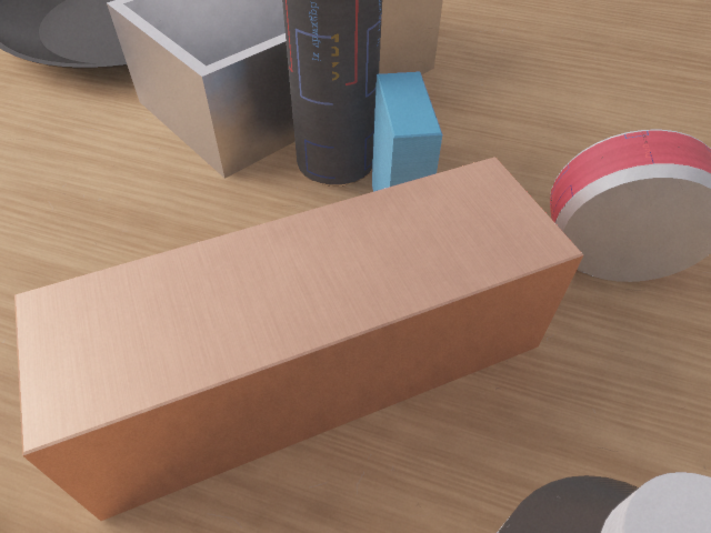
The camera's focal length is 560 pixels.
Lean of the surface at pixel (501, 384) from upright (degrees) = 90
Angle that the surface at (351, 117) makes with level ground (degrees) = 90
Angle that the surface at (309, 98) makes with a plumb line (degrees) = 0
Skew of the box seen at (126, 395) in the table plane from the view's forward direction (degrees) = 66
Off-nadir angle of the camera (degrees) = 40
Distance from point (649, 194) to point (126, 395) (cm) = 24.4
